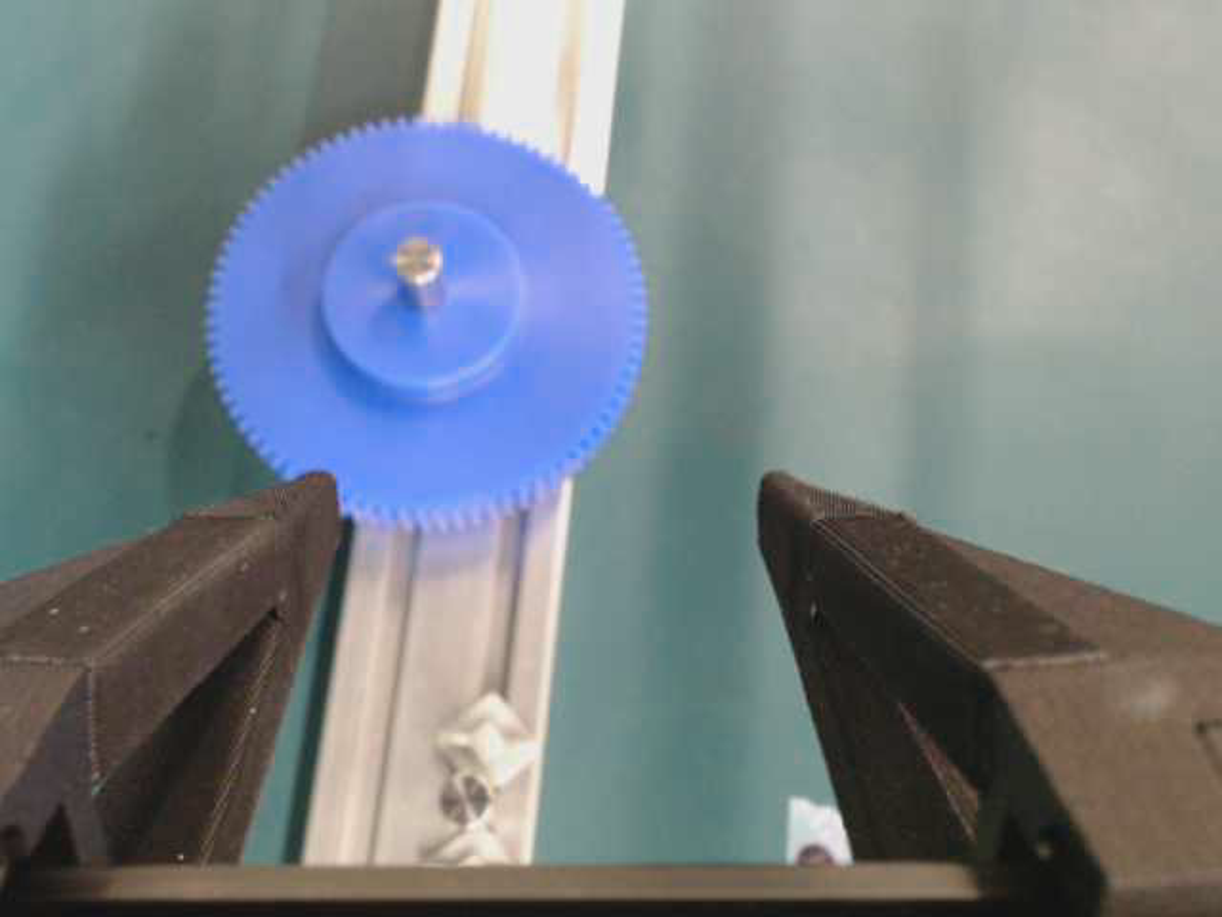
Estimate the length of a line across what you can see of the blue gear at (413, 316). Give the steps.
Actual size ≈ 11.9 cm
Edges: (241, 217), (610, 429)
Apparent size = √((610 − 241)² + (429 − 217)²) = 426 px
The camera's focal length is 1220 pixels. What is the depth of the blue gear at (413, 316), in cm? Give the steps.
Distance from the camera = focal length × actual size ÷ apparent size = 1220 × 11.9 ÷ 426 = 34.1 cm
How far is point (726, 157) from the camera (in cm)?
40.9
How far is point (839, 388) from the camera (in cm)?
37.6
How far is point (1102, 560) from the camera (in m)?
0.35
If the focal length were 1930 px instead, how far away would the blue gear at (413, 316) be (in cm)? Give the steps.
Distance from the camera = focal length × actual size ÷ apparent size = 1930 × 11.9 ÷ 426 = 53.9 cm
